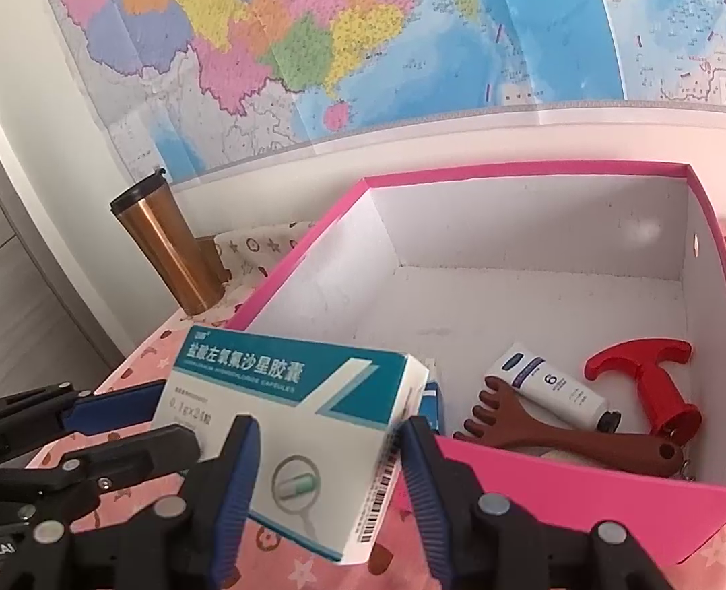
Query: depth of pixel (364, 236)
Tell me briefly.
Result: Depth: 0.38 metres.
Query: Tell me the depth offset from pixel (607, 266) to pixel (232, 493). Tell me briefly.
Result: Depth difference is -0.23 metres.
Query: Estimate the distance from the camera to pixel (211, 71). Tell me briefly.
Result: That's 0.43 metres.
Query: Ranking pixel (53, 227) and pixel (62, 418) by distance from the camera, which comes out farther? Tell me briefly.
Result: The more distant is pixel (53, 227).
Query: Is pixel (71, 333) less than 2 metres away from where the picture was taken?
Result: yes
